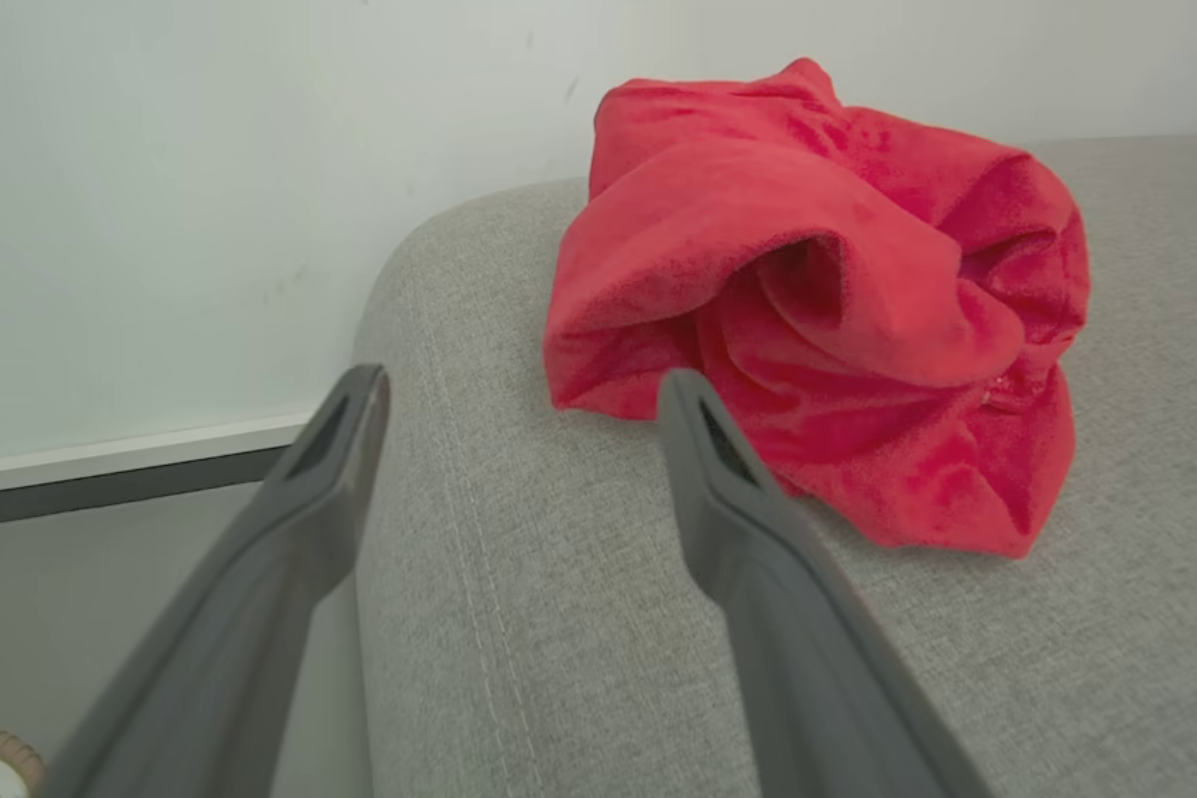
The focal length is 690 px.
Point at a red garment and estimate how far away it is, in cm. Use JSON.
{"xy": [826, 252], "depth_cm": 15.5}
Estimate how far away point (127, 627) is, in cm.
52.3
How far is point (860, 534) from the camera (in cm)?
18.7
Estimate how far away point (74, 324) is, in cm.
51.3
